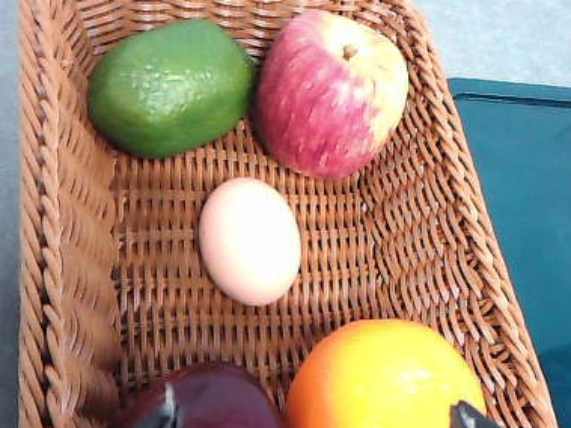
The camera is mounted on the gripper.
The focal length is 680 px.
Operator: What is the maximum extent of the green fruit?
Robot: Somewhere around 3 inches.
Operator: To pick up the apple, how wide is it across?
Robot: 3 inches or so.
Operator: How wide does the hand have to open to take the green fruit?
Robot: That'd be about 2 inches.
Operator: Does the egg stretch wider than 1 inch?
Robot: yes
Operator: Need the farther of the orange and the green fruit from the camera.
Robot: The green fruit is the more distant one.
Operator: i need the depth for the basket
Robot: The depth is 10 inches.
